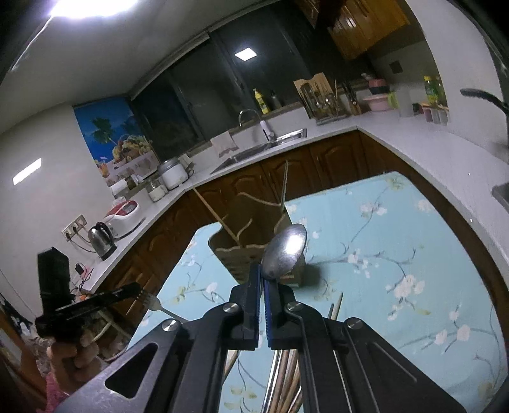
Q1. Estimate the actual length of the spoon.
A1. approximately 36 millimetres

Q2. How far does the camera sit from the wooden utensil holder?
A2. approximately 364 millimetres

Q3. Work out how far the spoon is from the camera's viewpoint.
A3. approximately 105 millimetres

